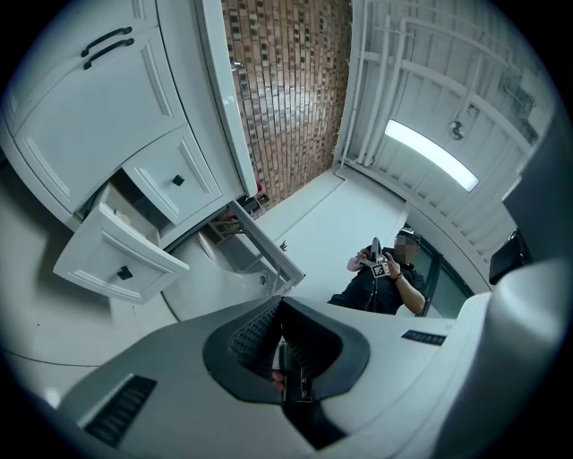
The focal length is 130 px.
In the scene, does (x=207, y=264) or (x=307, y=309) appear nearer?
(x=307, y=309)

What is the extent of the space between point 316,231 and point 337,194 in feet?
2.004

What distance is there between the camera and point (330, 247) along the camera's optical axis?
1241mm

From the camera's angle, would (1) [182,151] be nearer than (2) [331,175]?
Yes

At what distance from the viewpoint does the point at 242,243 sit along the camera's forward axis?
3.814 ft

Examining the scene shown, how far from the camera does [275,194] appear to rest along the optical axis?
1.355 m

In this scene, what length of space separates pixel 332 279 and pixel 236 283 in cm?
80.4

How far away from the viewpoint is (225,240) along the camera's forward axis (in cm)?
110.0

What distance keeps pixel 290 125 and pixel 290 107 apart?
141 millimetres

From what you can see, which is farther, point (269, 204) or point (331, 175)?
point (331, 175)

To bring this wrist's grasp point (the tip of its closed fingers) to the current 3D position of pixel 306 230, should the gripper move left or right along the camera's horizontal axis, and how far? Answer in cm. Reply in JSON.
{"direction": "right", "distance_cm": 19.7}

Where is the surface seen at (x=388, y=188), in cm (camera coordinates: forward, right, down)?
(161.0, 143.8, -54.3)

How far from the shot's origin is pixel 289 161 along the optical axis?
47.07 inches

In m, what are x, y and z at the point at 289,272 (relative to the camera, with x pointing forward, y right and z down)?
(0.671, 0.017, 0.235)

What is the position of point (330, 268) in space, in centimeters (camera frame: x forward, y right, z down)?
(114.4, 39.7, 36.9)

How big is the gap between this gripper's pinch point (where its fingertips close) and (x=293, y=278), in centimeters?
59.6

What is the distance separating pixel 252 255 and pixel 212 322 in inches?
44.09

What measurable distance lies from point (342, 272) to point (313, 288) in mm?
295

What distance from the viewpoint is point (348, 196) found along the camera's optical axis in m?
1.551

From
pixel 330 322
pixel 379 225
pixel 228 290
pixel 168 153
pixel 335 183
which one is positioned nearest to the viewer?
pixel 330 322

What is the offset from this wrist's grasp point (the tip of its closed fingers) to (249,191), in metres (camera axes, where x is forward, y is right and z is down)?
(0.413, -0.156, -0.197)

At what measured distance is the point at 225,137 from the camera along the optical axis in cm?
35.6

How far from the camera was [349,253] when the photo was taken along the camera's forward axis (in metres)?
1.203

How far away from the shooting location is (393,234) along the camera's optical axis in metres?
1.265

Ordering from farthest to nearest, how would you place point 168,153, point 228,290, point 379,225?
1. point 379,225
2. point 228,290
3. point 168,153

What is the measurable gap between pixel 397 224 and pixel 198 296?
6.359 ft

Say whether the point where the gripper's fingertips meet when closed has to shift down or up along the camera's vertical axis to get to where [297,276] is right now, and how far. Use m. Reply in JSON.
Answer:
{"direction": "down", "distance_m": 0.186}
